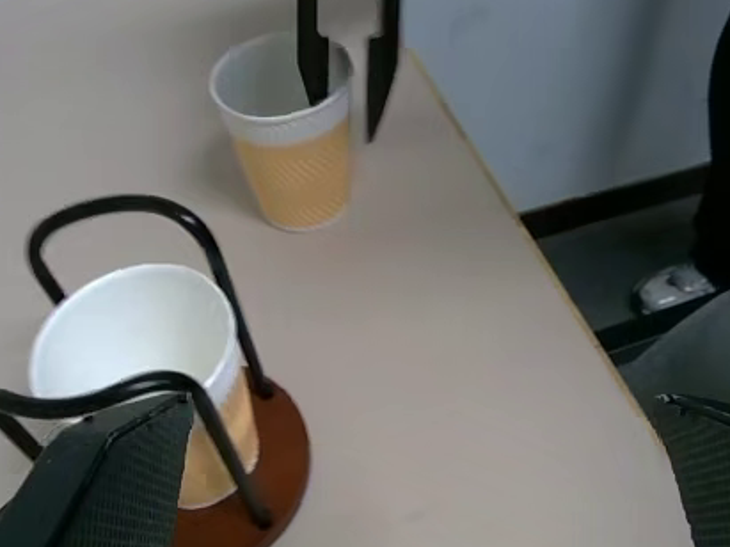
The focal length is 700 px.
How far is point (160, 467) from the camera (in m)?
0.091
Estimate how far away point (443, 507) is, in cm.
30.8
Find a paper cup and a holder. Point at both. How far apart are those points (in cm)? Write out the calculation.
Paper cup: at (290, 142), depth ≈ 35.1 cm
Holder: at (224, 537), depth ≈ 28.9 cm
Difference across the image ≈ 18.4 cm
Depth difference = 35.1 − 28.9 = 6.2 cm
Total distance = √(difference across the image² + depth difference²) = √(18.4² + 6.2²) = 19.4 cm
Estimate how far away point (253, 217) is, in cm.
41.6
